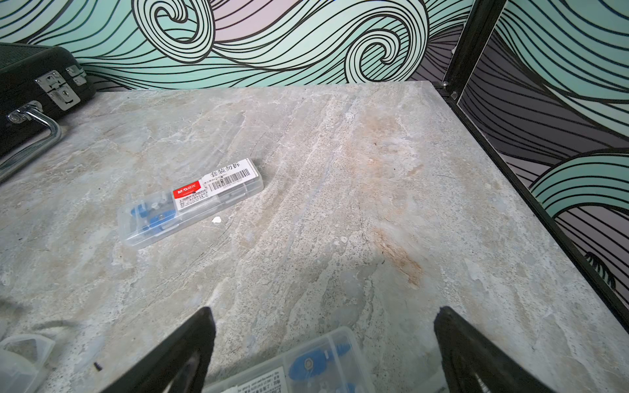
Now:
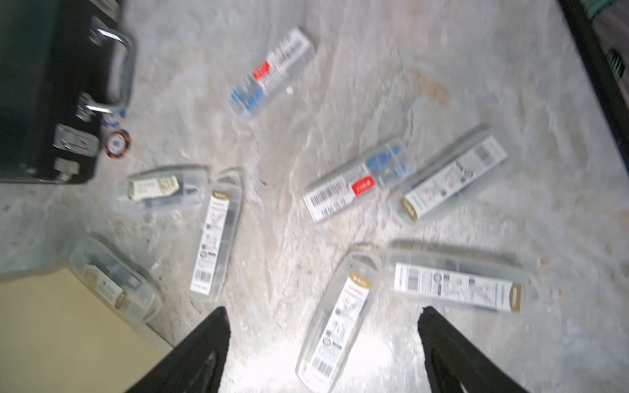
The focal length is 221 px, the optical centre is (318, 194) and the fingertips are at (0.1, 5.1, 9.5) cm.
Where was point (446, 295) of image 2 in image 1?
out of view
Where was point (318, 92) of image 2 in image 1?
[252, 231]
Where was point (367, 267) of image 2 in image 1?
out of view
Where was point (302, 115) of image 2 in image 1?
[219, 255]
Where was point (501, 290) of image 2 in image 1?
out of view
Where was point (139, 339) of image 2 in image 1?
out of view
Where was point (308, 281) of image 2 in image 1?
out of view
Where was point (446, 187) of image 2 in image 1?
out of view
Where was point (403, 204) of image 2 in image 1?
out of view
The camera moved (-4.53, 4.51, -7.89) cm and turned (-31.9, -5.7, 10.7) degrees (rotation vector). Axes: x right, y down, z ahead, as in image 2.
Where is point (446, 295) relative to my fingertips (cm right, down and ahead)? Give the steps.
In image 1: out of view, so can't triangulate
Depth by eye: about 21.2 cm
Right of the camera: about 12.3 cm
Down from the camera: about 9.1 cm
Offset = (right, down, depth) - fingertips = (12.3, 9.1, 21.2) - (0.1, 5.1, 9.5) = (12.2, 4.0, 11.7) cm
Between the fingers? no
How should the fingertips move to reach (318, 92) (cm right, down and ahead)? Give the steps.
In image 1: (252, 231)
Lens distortion: small
Without the rotation = (252, 231) rotated by (31.9, 5.7, -10.7) degrees = (269, 115)
Parallax in x = 269 - 318 = -49 px
Pixels from centre = 269 - 318 = -49 px
Depth = (focal length * move right - pixels from centre * move ahead) / parallax = (221 * (-4.53) - (-49) * (-7.89)) / (-49) = (-1001.13 - 386.61) / (-49) = -1387.74 / (-49) = 28.3 cm
Right of the camera: about 0.0 cm
Down from the camera: about -12.2 cm
Offset = (right, down, depth) - fingertips = (0.0, -12.2, 28.3) - (0.1, 5.1, 9.5) = (-0.1, -17.3, 18.8) cm
Between the fingers? no
